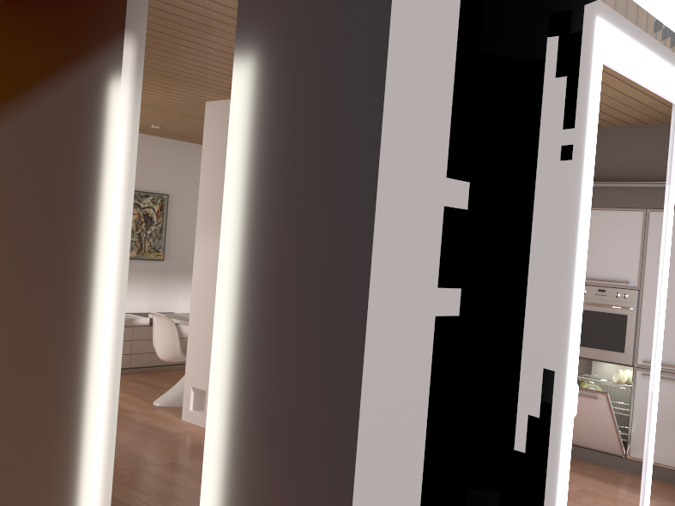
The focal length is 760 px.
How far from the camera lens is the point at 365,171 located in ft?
7.34

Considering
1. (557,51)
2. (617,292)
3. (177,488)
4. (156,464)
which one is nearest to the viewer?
(557,51)

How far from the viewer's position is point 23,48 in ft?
12.4

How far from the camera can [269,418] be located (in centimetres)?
247

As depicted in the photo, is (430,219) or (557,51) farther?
(557,51)

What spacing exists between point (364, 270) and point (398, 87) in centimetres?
55

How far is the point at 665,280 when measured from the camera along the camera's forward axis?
13.4 feet

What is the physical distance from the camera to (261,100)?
8.42 feet

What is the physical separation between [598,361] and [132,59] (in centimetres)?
444

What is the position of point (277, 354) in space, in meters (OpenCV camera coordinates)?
(-0.19, 0.33, 2.45)

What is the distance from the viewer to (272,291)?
8.16 feet

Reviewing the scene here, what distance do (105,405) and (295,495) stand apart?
1.19 m

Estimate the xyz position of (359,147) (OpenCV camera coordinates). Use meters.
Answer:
(0.07, -0.31, 2.26)

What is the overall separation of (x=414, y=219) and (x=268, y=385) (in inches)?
28.4

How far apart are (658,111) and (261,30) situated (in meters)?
3.73

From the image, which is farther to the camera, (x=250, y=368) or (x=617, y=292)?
(x=617, y=292)

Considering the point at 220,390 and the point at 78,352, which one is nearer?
the point at 220,390

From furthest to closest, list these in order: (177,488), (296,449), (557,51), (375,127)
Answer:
(177,488) > (557,51) > (296,449) > (375,127)

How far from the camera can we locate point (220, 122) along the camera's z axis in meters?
6.31

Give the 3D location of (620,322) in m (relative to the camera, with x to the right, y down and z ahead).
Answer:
(2.23, 0.54, 5.93)

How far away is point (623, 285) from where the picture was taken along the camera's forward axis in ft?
19.5

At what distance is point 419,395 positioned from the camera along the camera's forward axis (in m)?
2.42

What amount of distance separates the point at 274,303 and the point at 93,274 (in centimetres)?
112
